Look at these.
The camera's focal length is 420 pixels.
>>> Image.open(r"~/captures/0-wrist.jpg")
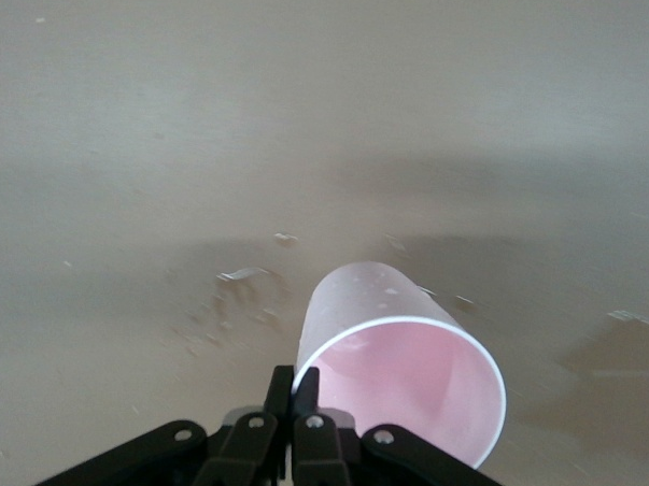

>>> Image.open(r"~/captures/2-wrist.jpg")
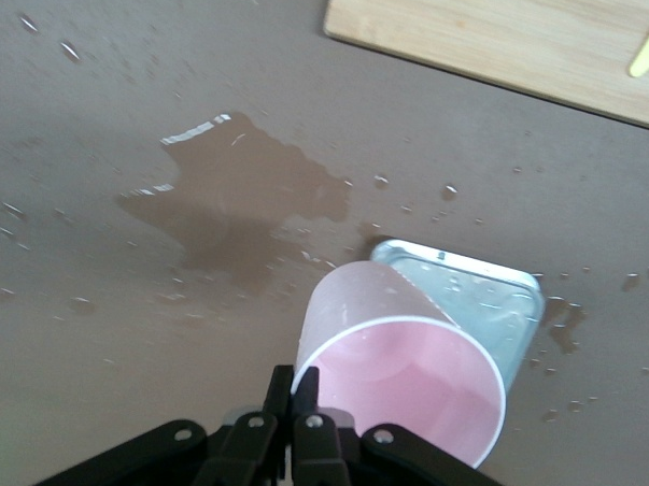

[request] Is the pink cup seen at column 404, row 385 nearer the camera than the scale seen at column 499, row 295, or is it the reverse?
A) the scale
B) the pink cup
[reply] B
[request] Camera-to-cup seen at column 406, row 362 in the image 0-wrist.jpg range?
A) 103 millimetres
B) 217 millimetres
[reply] B
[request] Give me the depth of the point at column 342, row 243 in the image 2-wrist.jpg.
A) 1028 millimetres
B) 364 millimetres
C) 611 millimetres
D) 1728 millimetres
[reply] B
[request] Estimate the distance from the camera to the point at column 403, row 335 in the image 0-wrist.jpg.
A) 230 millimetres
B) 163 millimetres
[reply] A
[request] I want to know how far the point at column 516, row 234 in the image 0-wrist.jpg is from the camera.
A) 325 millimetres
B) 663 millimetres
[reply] A
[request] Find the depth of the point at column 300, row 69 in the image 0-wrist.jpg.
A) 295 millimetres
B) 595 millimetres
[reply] A
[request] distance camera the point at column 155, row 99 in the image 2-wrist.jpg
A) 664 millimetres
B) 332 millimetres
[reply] B
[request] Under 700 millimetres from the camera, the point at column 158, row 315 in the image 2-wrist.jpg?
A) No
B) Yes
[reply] B
